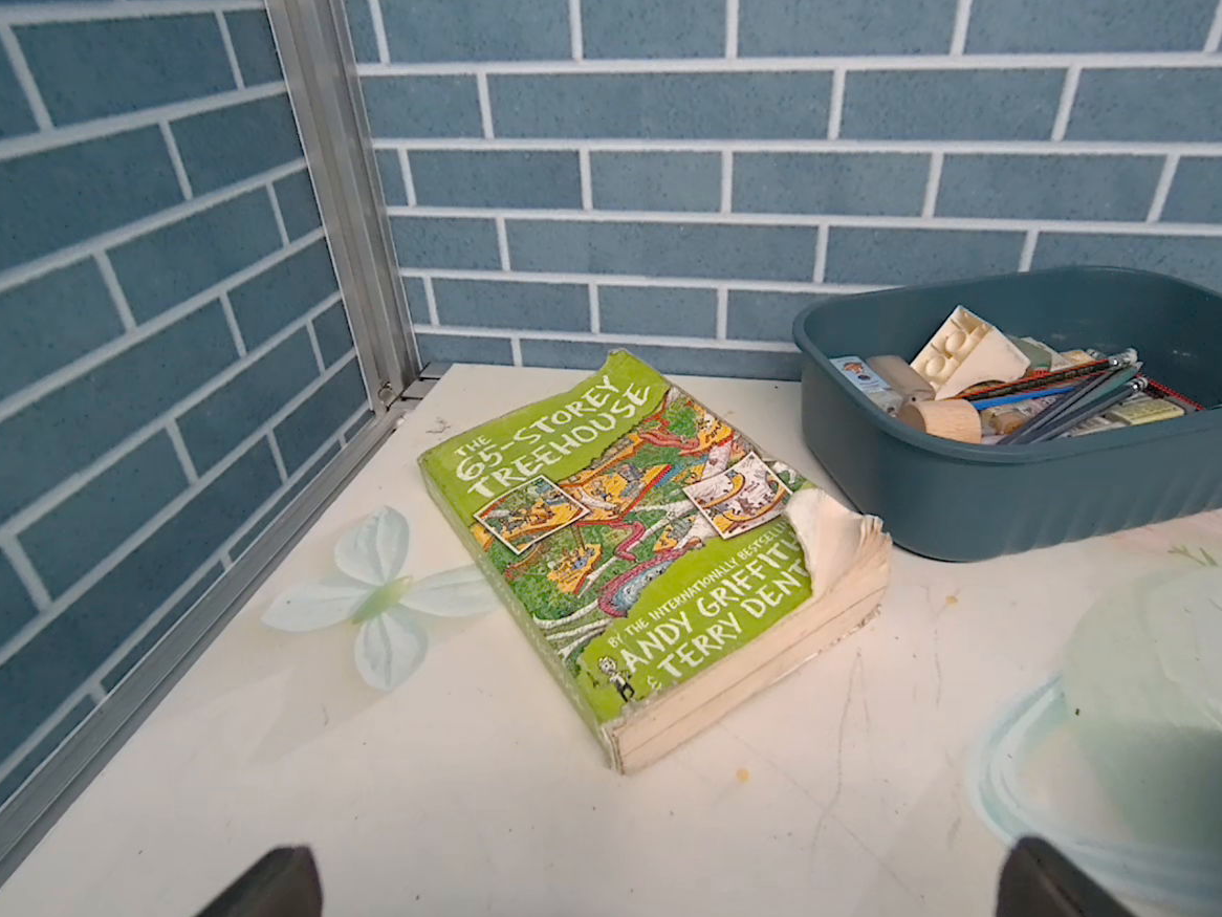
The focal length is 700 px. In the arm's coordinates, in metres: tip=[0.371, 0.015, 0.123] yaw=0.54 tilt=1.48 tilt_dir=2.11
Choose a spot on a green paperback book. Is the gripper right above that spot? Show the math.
Green paperback book: at (628, 533)
Where the gripper would land: below the picture
Offset right in the picture ~ -0.012 m
Offset up in the picture ~ 0.182 m
Picture right, in the arm's axes = (cos(yaw), sin(yaw)) = (cos(0.54), sin(0.54)) = (0.858, 0.514)
Picture up, in the arm's axes = (-sin(yaw), cos(yaw)) = (-0.514, 0.858)
Move = offset right * picture right + offset up * picture up = -0.012 * (0.858, 0.514) + 0.182 * (-0.514, 0.858) = (-0.104, 0.150) m
Target = tip + move = (0.371, 0.015) + (-0.104, 0.150) = (0.267, 0.165) m
Length of the move = sqrt((-0.104)**2 + 0.150**2) = 0.183 m
Lined up (within 0.02 m)? 0.183 >= 0.02, so no
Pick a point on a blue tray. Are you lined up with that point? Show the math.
Blue tray: at (1064, 488)
Where the gripper would land: below the picture
Offset right in the picture ~ 0.171 m
Offset up in the picture ~ 0.189 m
Picture right, in the arm's axes = (cos(yaw), sin(yaw)) = (cos(0.54), sin(0.54)) = (0.858, 0.514)
Picture up, in the arm's axes = (-sin(yaw), cos(yaw)) = (-0.514, 0.858)
Move = offset right * picture right + offset up * picture up = 0.171 * (0.858, 0.514) + 0.189 * (-0.514, 0.858) = (0.050, 0.250) m
Target = tip + move = (0.371, 0.015) + (0.050, 0.250) = (0.421, 0.265) m
Length of the move = sqrt(0.050**2 + 0.250**2) = 0.255 m
Lined up (within 0.02 m)? 0.255 >= 0.02, so no
